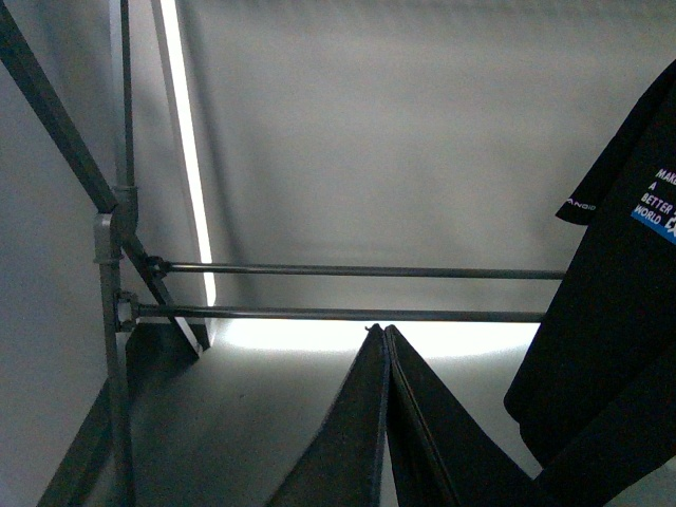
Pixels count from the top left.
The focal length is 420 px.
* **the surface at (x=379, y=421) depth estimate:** 6.9 centimeters.
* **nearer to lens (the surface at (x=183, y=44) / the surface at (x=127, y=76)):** The surface at (x=127, y=76).
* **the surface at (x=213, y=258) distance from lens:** 137.8 centimeters.
